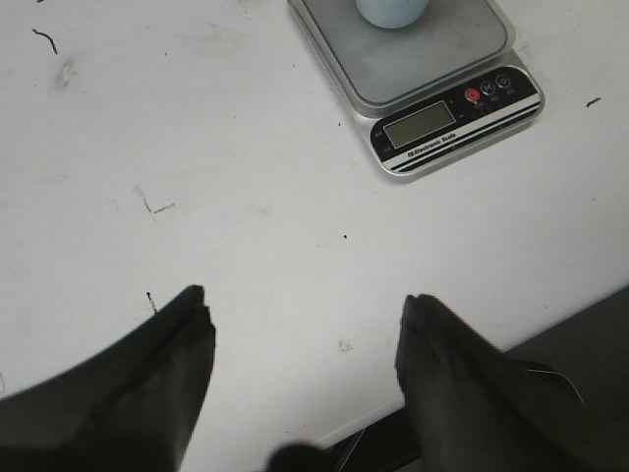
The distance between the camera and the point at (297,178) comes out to 0.385 m.
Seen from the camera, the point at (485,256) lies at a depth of 0.365 m.
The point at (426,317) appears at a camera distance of 0.107 m.
